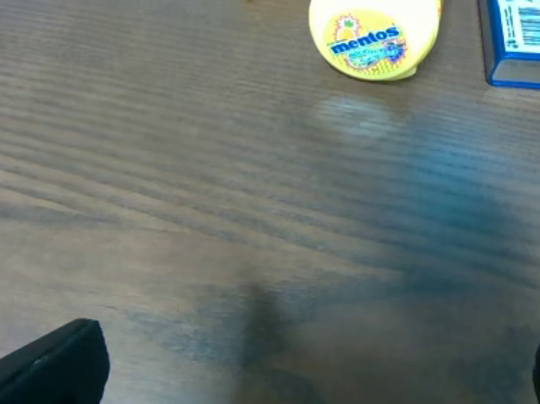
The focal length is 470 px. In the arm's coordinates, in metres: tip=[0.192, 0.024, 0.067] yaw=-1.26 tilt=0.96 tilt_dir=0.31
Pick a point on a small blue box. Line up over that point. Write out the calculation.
Small blue box: at (533, 52)
Spot straight below the gripper: (311, 385)
Error right in the picture ≈ 0.097 m
Error up in the picture ≈ 0.137 m
Picture right, in the arm's axes = (cos(yaw), sin(yaw)) = (cos(-1.26), sin(-1.26)) = (0.306, -0.952)
Picture up, in the arm's axes = (-sin(yaw), cos(yaw)) = (0.952, 0.306)
Move = error right × picture right + error up × picture up = 0.097 × (0.306, -0.952) + 0.137 × (0.952, 0.306) = (0.160, -0.050) m
Target = tip + move = (0.192, 0.024) + (0.160, -0.050) = (0.352, -0.026) m
Distance to move = √(0.160² + (-0.050)²) = 0.168 m
Lined up already (within 0.02 m)? 0.168 ≥ 0.02, so no
